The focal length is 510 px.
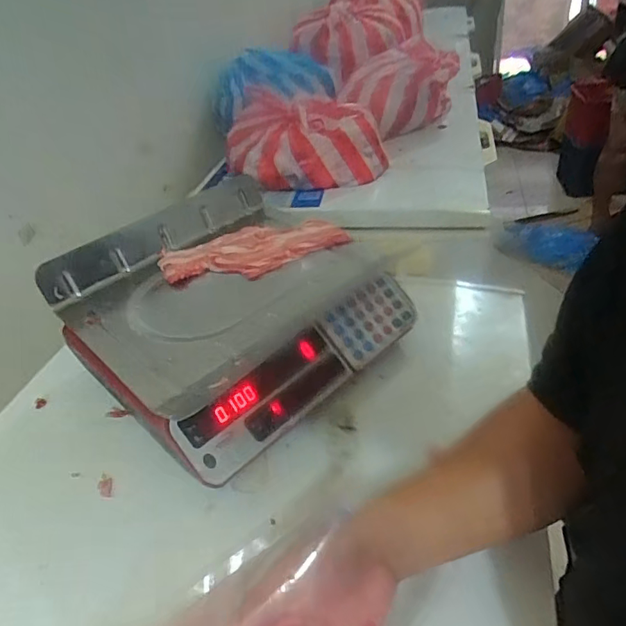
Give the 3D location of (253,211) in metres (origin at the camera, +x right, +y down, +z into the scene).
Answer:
(-0.091, -0.154, 0.767)

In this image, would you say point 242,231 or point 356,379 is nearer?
point 356,379

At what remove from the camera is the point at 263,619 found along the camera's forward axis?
0.348 metres

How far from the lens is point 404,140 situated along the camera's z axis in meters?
1.183

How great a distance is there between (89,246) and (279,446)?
346 millimetres

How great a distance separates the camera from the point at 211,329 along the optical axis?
1.888ft

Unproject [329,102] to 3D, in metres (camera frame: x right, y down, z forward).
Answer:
(0.037, -0.462, 1.114)

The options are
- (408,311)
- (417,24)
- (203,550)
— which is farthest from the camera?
(417,24)

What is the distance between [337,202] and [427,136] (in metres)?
0.368

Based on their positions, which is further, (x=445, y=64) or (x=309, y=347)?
(x=445, y=64)

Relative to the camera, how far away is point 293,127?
39.47 inches

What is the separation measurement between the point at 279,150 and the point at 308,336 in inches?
21.83

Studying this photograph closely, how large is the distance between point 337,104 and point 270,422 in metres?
0.814

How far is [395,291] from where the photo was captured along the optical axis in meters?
0.661

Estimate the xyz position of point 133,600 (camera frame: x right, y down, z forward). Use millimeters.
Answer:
(-158, 253, 446)

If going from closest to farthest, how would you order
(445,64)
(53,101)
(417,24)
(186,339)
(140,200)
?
(186,339), (53,101), (445,64), (140,200), (417,24)

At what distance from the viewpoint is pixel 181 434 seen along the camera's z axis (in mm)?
498

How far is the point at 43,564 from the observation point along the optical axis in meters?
0.484

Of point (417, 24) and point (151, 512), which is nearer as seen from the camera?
point (151, 512)

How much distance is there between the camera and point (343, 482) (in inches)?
20.81

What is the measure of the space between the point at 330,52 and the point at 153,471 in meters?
1.306

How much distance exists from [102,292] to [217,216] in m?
0.199

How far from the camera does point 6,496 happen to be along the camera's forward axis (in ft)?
1.769
